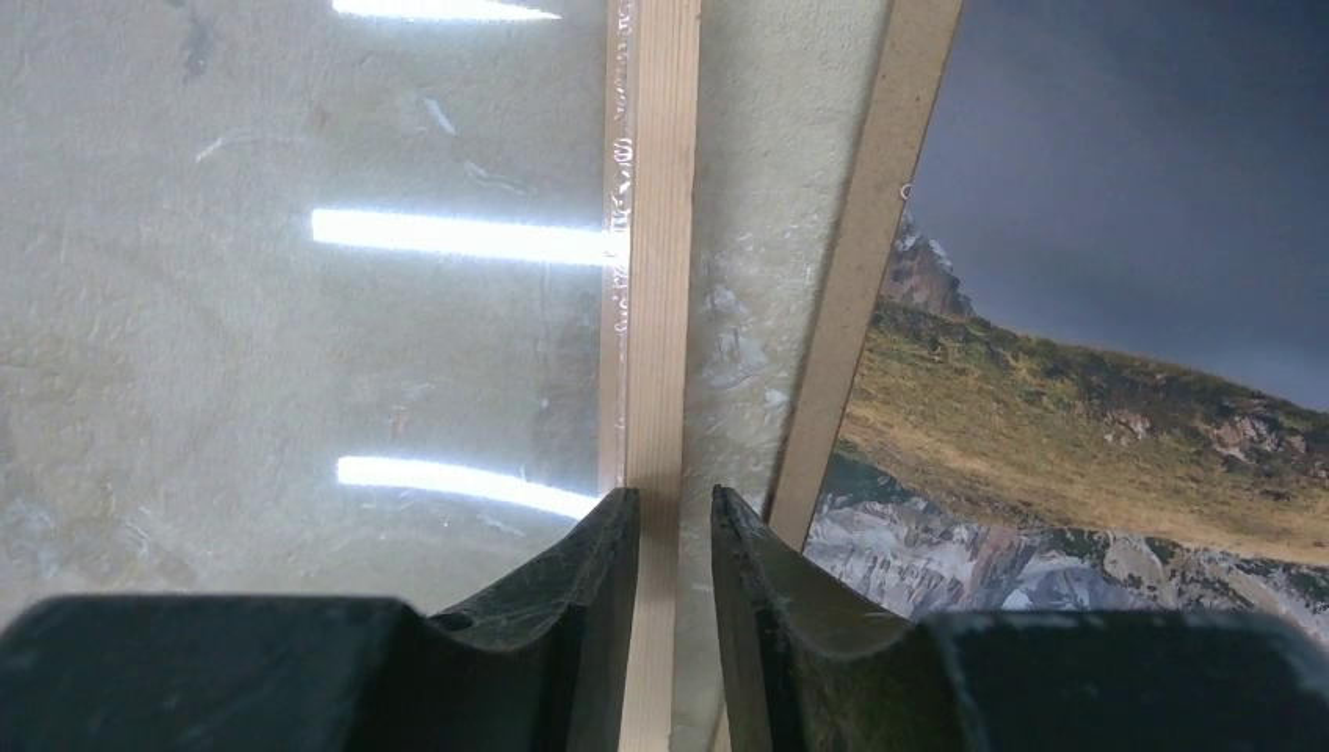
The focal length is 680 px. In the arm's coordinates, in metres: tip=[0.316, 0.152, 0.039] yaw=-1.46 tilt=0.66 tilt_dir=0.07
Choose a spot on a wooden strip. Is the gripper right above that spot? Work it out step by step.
Wooden strip: at (652, 226)
Spot straight below the gripper: (667, 496)
Offset right in the image ~ -0.003 m
Offset up in the image ~ 0.060 m
Image right, in the arm's axes = (cos(yaw), sin(yaw)) = (cos(-1.46), sin(-1.46)) = (0.111, -0.994)
Image up, in the arm's axes = (-sin(yaw), cos(yaw)) = (0.994, 0.111)
Move = offset right * image right + offset up * image up = -0.003 * (0.111, -0.994) + 0.060 * (0.994, 0.111) = (0.059, 0.010) m
New position = tip + move = (0.316, 0.152) + (0.059, 0.010) = (0.375, 0.162) m
Length of the move = sqrt(0.059**2 + 0.010**2) = 0.060 m
Lined up (within 0.02 m)? 0.060 >= 0.02, so no
